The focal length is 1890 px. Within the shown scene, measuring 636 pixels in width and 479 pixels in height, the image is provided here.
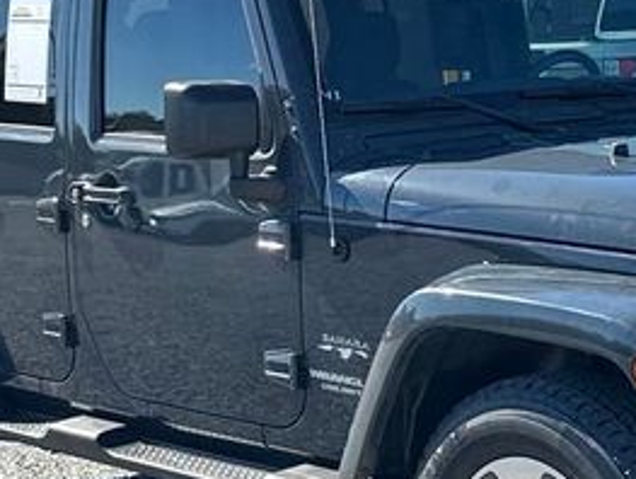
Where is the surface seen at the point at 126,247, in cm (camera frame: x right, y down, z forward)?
(-52, 2, 520)

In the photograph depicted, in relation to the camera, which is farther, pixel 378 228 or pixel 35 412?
pixel 35 412

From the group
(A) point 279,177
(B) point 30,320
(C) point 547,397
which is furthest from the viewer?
(B) point 30,320

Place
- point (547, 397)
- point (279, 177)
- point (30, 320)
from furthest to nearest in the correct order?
1. point (30, 320)
2. point (279, 177)
3. point (547, 397)

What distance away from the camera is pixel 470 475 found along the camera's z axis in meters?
4.15

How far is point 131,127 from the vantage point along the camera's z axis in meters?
5.24

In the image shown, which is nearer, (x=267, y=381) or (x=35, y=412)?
(x=267, y=381)

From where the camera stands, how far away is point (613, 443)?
12.6ft

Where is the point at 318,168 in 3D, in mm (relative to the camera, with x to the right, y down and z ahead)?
(1, -175, 4660)

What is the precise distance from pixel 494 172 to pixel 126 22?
1344mm

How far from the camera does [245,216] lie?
482cm

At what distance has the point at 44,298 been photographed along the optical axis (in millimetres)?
5538

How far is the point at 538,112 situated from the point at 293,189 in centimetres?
72

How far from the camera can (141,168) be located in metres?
5.13

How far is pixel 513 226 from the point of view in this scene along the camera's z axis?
13.9 feet

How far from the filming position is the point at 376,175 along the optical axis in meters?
4.61

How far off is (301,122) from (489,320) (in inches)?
36.0

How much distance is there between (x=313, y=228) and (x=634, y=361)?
118 centimetres

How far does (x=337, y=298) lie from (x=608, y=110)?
1.03 metres

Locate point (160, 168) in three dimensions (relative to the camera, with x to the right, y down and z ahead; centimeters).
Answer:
(-41, -19, 507)

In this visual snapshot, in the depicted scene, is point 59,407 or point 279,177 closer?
point 279,177

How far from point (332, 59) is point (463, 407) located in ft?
3.50

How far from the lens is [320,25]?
484 cm
